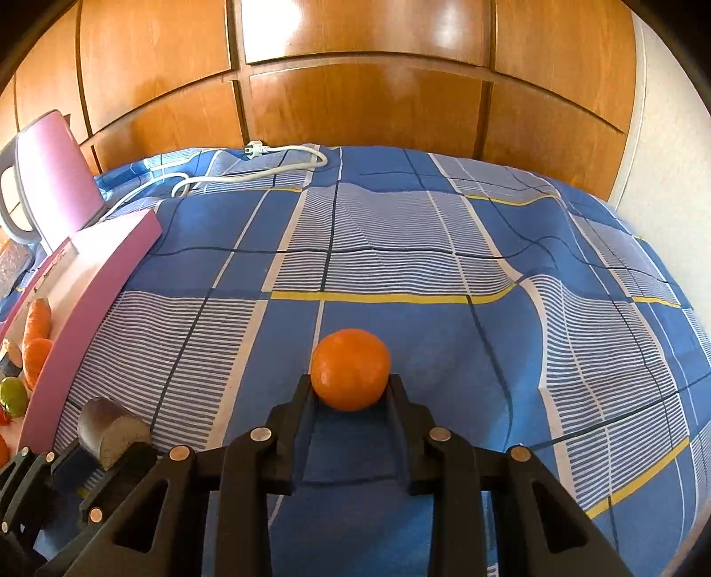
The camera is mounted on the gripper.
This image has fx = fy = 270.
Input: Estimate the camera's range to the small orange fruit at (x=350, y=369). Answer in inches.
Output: 4.0 in
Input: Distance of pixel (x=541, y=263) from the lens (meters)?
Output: 0.157 m
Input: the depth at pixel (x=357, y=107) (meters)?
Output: 0.331 m
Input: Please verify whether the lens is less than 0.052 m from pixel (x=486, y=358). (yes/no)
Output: No
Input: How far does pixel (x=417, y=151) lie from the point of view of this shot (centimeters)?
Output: 34.2 cm
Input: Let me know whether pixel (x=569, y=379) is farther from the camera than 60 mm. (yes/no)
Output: Yes
